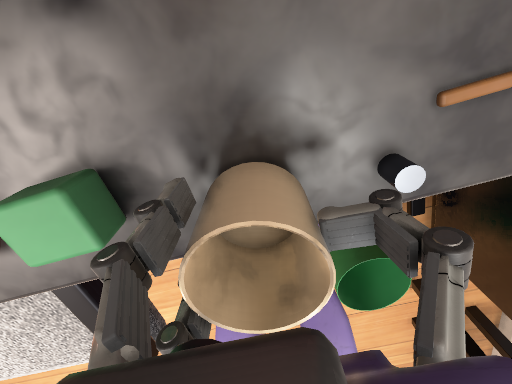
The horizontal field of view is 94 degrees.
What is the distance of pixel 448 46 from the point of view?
147mm

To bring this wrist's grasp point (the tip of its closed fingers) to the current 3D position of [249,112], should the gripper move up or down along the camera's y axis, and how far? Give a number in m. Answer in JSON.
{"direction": "up", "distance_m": 0.070}

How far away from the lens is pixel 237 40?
0.14m

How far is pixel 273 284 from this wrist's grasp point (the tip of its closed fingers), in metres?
0.04

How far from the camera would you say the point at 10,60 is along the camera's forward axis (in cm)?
14.6

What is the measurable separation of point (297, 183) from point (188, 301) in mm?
94

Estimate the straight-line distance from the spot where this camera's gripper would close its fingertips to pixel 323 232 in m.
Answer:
0.04

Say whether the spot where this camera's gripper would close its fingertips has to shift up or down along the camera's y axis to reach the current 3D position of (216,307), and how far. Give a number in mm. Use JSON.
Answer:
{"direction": "down", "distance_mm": 49}

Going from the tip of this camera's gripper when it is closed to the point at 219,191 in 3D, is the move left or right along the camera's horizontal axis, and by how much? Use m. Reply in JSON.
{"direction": "left", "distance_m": 0.028}

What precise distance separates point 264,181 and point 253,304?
77mm

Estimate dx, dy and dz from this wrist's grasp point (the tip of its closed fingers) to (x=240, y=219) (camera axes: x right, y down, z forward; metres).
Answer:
(-0.014, -0.005, -0.052)

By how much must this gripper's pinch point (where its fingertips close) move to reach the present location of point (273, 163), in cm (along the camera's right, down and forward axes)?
(0.6, -3.8, 2.5)

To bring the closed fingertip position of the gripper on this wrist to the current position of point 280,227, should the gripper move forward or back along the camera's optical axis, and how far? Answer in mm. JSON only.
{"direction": "back", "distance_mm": 53}

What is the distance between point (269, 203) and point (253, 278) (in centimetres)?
7.6

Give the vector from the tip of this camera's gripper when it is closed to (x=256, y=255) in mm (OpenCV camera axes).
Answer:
(-7, 33, 33)

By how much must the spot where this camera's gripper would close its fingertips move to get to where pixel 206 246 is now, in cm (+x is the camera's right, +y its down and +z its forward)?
(-4.0, 2.0, 0.6)

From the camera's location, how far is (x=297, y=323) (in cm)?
13.0

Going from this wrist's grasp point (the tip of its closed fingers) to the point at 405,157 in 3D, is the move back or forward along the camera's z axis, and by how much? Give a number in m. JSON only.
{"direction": "forward", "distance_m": 0.025}

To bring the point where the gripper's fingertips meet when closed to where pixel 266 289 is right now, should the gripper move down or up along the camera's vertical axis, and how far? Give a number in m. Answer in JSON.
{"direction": "down", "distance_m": 0.047}

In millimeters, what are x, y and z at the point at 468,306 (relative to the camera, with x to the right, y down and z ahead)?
(1265, 681, 1427)
